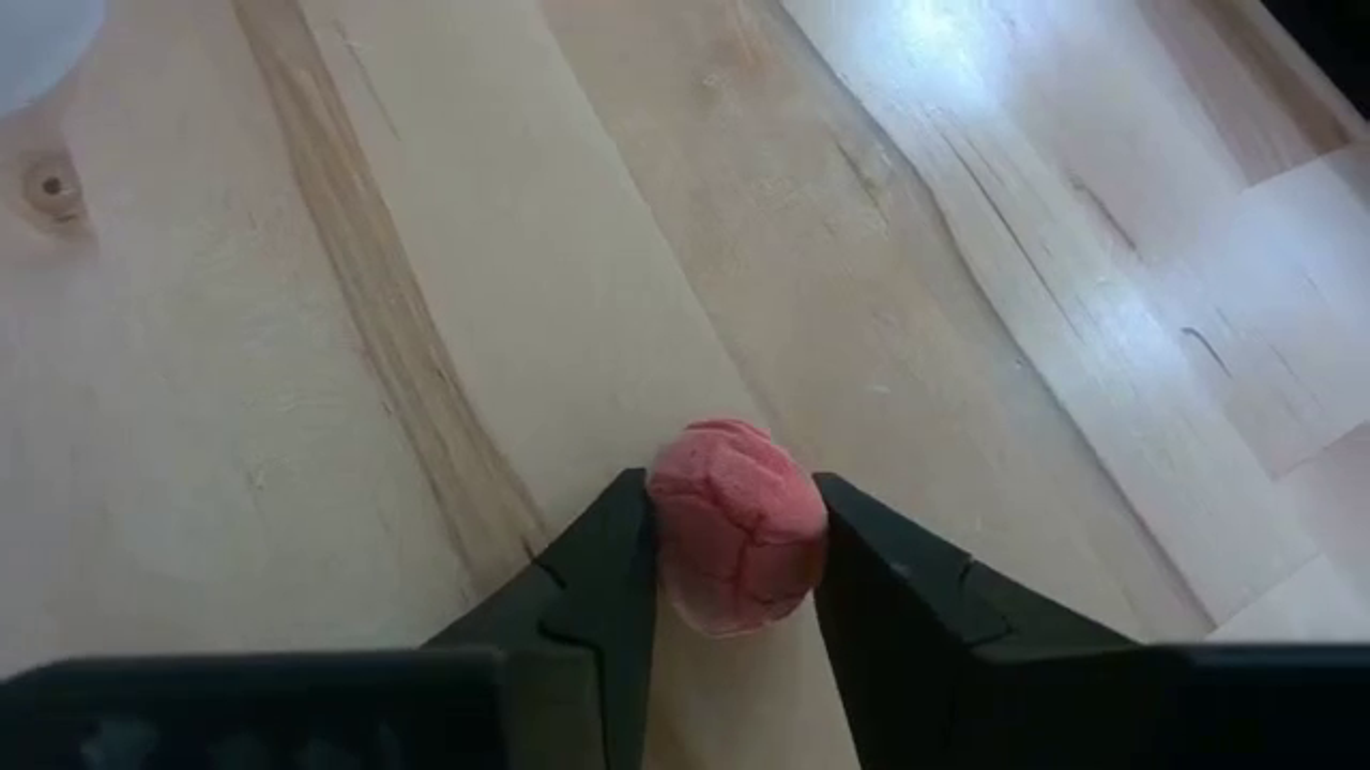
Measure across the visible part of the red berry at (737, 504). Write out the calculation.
True size ≈ 2.8 cm
Edge pixels: (724, 419), (758, 628)
Size in the image = √((758 - 724)² + (628 - 419)²) = 212 px
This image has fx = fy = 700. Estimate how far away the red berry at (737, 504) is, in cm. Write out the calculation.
Depth = focal length × true size / size in the image = 700 × 2.8 / 212 = 9.2 cm
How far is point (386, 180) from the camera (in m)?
0.123
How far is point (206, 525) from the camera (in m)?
0.099
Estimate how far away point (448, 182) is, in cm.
12.4
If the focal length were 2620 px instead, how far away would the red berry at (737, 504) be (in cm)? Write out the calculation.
Depth = focal length × true size / size in the image = 2620 × 2.8 / 212 = 34.6 cm
